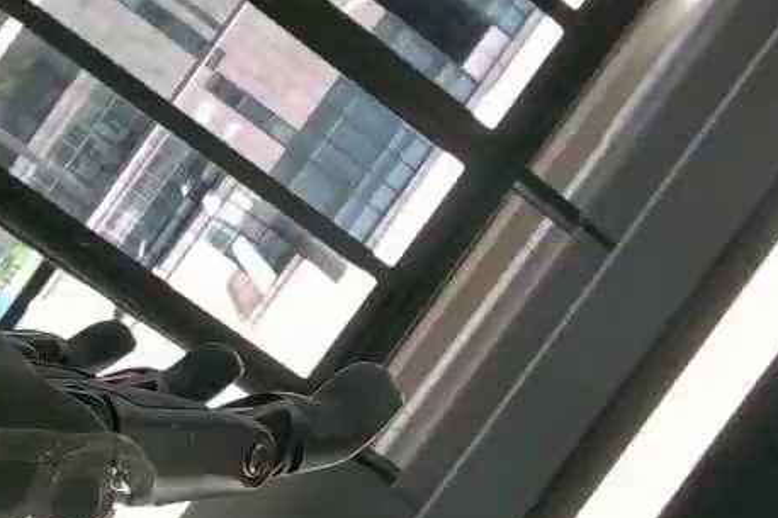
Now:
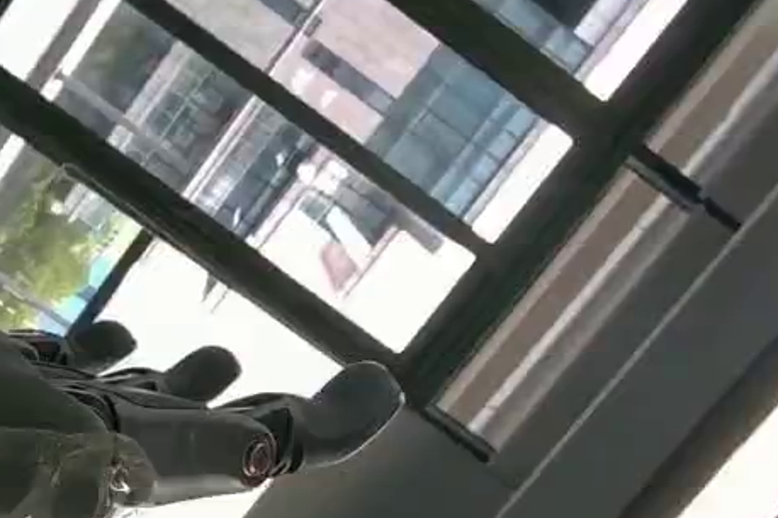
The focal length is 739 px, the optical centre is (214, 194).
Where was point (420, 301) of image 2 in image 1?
[323, 328]
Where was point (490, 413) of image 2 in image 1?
[394, 434]
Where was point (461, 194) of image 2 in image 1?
[362, 222]
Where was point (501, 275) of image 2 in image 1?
[402, 299]
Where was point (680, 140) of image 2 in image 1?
[560, 165]
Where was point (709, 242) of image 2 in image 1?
[589, 260]
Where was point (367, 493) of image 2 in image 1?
out of view
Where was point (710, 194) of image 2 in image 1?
[589, 216]
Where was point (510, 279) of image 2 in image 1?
[410, 302]
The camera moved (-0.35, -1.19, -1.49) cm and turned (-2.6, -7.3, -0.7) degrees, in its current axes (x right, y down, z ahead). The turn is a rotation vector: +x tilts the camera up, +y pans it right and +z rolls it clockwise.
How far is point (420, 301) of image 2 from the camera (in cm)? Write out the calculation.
Same point in image 1: (323, 328)
Lens distortion: small
Without the rotation = (323, 328) rotated by (2.6, 7.3, 0.7) degrees = (419, 299)
Disparity in y = 299 - 301 = -2 px, too small to triangulate
Estimated depth ≈ 263.3 cm
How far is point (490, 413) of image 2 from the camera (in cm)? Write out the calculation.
Same point in image 1: (394, 434)
Lens distortion: small
Without the rotation = (394, 434) rotated by (2.6, 7.3, 0.7) degrees = (491, 409)
Disparity in y = 409 - 413 = -4 px, too small to triangulate
Estimated depth ≈ 266.1 cm
